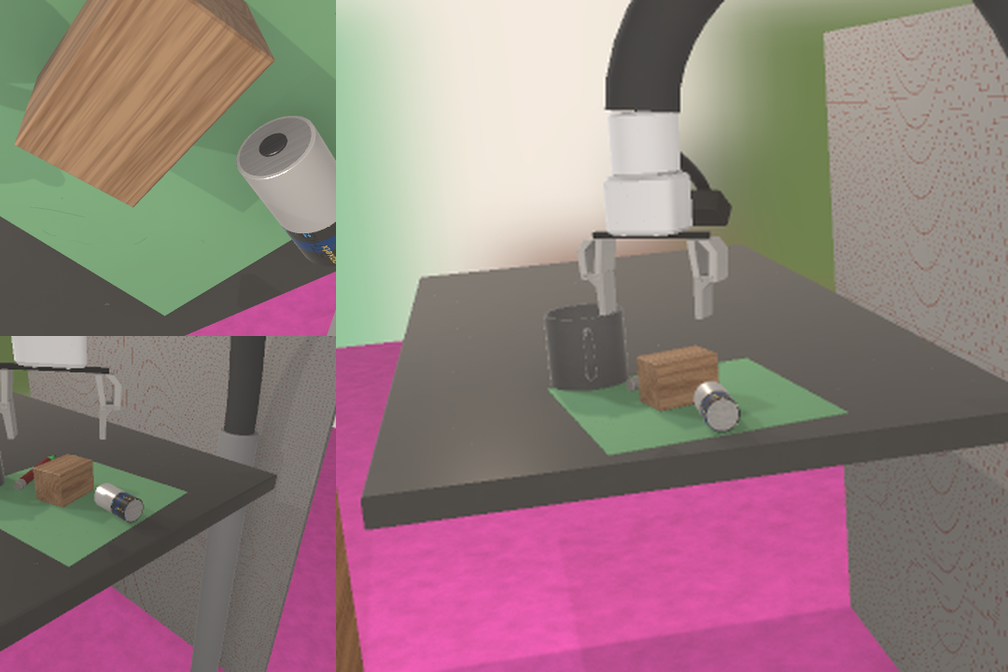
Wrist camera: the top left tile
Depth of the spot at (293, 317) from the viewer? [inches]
Looks like 65.3 inches.
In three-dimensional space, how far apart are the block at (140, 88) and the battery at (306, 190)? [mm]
It's about 83 millimeters.
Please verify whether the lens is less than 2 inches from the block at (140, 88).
No.
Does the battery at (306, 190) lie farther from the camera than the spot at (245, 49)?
Yes.
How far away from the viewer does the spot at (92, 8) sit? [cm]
I'd estimate 15.2 centimeters.
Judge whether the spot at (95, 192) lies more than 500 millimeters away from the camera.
No.
